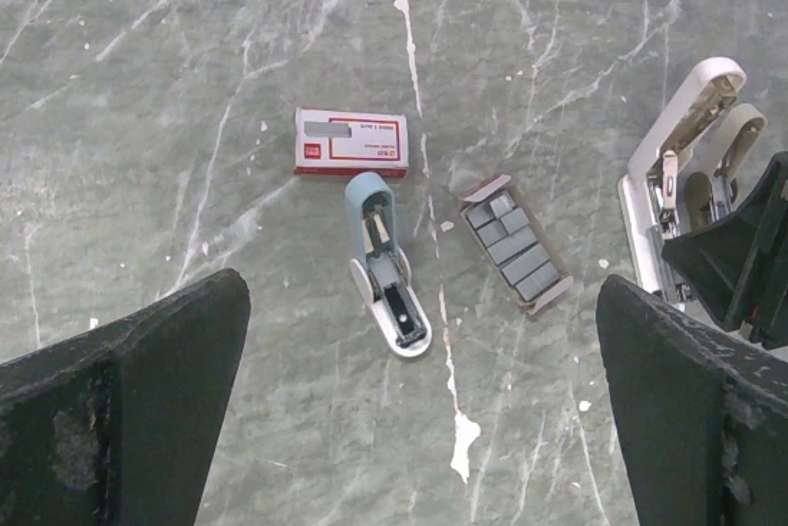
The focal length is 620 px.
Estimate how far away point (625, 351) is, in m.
0.13
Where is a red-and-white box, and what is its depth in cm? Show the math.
Location: (346, 142)
Edges: (296, 140), (408, 145)
Span in pixels = √((408 − 296)² + (145 − 140)²) = 112 px
Real span ≈ 6.8 cm
Distance = focal length × real span ÷ span in pixels = 620 × 6.8 ÷ 112 = 37.6 cm
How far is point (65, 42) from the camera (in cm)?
36.0
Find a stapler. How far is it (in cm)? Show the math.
Location: (381, 272)
Edges: (352, 275), (406, 260)
Span in pixels = √((406 − 352)² + (275 − 260)²) = 56 px
Real span ≈ 3.2 cm
Distance = focal length × real span ÷ span in pixels = 620 × 3.2 ÷ 56 = 35.4 cm
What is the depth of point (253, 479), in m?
0.32
